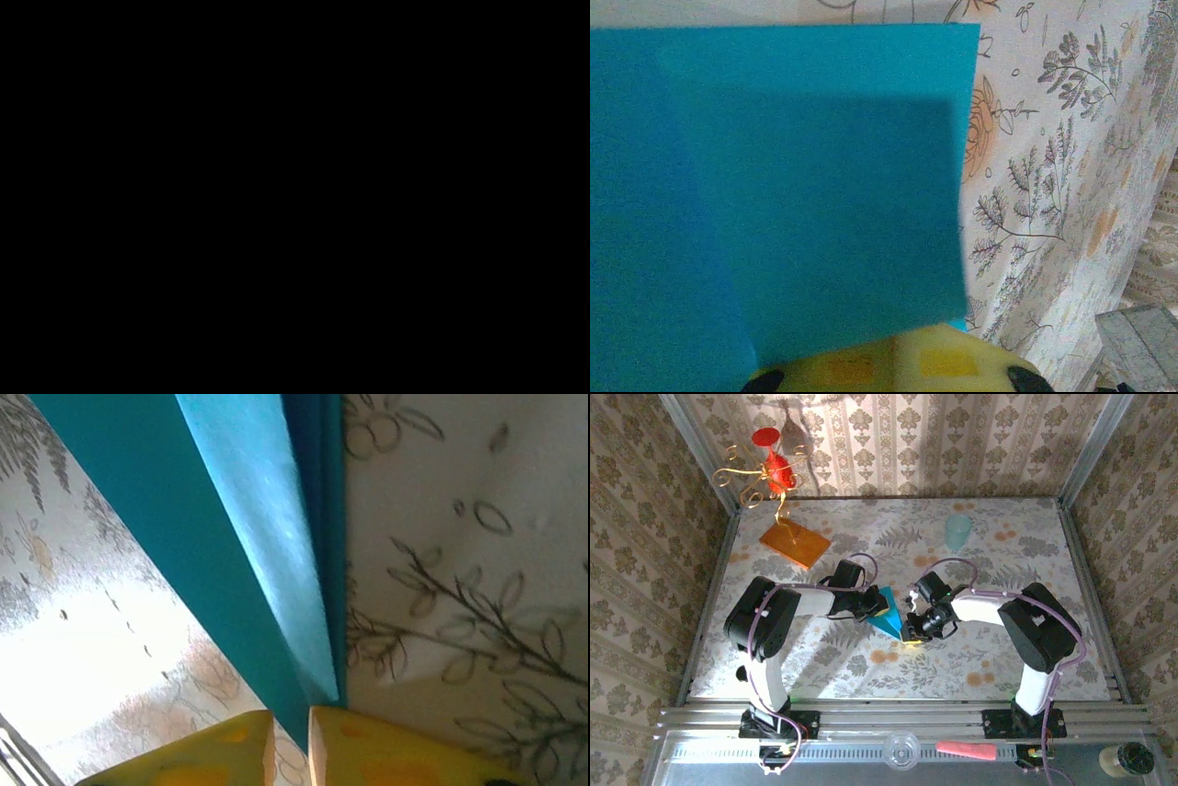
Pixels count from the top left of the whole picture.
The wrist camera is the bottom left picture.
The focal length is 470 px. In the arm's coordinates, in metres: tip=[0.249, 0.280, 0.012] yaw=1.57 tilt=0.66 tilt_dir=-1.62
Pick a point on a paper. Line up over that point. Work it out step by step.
Paper: at (251, 503)
Where the gripper would land: (300, 727)
Error right in the picture ≈ -0.008 m
Error up in the picture ≈ 0.046 m
Picture right, in the arm's axes = (cos(yaw), sin(yaw)) = (cos(1.57), sin(1.57)) = (0.001, 1.000)
Picture up, in the arm's axes = (-sin(yaw), cos(yaw)) = (-1.000, 0.001)
Move = error right × picture right + error up × picture up = -0.008 × (0.001, 1.000) + 0.046 × (-1.000, 0.001) = (-0.046, -0.008) m
Goal = tip + move = (0.249, 0.280) + (-0.046, -0.008) = (0.203, 0.272) m
Distance to move = √((-0.046)² + (-0.008)²) = 0.047 m
Lined up already (within 0.02 m)? 0.047 ≥ 0.02, so no
